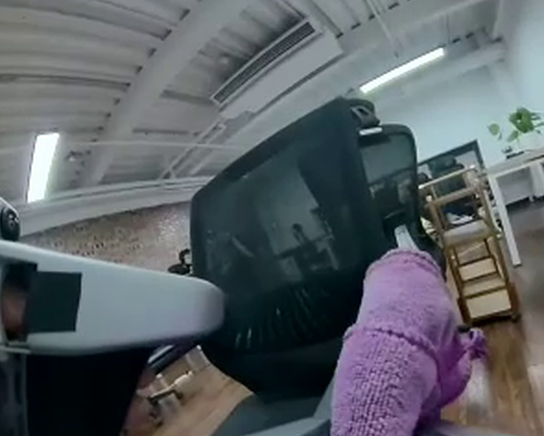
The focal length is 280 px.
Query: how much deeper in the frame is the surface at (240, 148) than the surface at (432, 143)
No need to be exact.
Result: about 4 ft
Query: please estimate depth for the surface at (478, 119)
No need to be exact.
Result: about 12 ft
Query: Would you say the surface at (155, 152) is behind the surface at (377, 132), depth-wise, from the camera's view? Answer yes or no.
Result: yes
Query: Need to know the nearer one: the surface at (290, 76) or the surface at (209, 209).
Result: the surface at (209, 209)
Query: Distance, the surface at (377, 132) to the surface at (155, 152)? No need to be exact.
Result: about 14 ft
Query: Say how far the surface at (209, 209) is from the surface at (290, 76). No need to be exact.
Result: about 10 ft
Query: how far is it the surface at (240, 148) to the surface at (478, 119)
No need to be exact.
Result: about 14 ft
